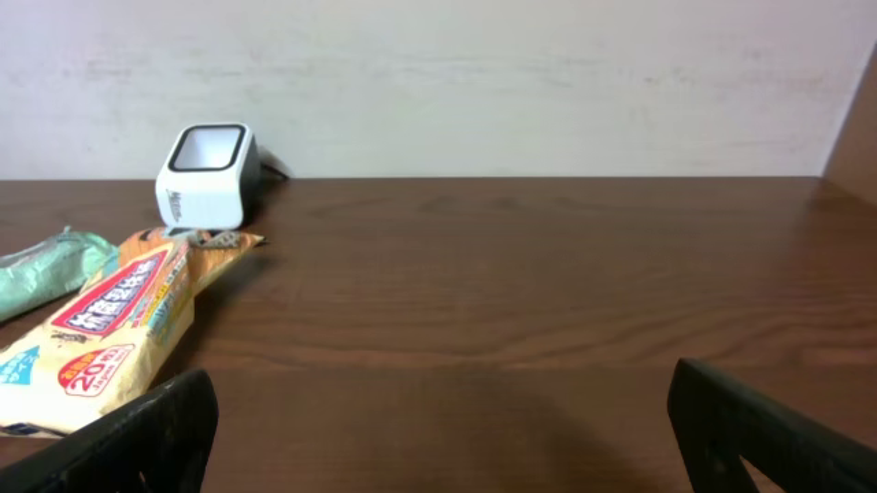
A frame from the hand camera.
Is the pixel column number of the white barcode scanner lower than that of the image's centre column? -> Yes.
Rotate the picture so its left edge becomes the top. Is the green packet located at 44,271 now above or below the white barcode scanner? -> Above.
